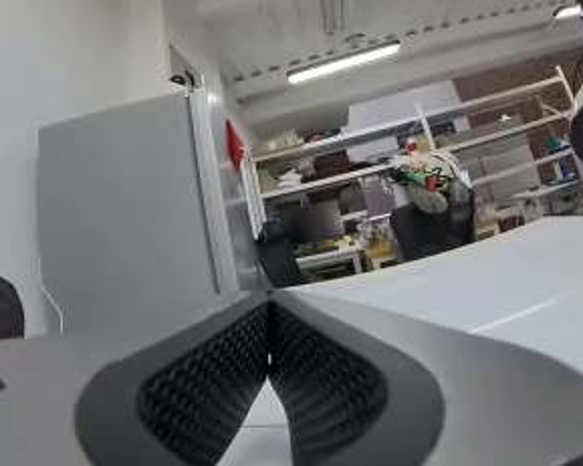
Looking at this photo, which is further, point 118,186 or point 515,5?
point 515,5

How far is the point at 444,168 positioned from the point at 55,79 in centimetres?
181.6

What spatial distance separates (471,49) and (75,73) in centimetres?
443.0

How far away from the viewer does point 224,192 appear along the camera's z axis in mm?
766

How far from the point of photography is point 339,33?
278.3 cm

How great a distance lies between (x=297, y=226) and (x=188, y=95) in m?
2.393

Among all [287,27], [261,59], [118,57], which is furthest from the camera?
[261,59]

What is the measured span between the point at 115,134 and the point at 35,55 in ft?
1.737

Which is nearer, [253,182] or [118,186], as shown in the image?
[118,186]

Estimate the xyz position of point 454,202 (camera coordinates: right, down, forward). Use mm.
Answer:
(880, -124, 1567)

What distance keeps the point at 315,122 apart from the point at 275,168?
3.678ft

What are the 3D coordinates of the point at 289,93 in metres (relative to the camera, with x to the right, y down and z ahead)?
(-0.012, -1.789, 3.667)

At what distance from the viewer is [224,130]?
903 millimetres

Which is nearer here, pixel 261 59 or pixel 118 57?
pixel 118 57

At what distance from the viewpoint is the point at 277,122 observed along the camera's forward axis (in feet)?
12.845

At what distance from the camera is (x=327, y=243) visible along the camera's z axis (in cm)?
307.0

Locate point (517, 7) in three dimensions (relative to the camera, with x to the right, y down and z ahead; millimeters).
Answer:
(3057, -2637, 2713)

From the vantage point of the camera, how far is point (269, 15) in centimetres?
224.8

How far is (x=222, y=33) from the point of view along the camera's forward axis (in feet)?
7.789

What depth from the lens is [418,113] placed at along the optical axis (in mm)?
3055

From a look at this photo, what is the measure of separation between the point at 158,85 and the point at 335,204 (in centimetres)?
209.8

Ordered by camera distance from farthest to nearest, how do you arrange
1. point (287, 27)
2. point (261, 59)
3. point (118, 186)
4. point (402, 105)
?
point (402, 105), point (261, 59), point (287, 27), point (118, 186)

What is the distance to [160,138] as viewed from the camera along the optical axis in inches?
28.18
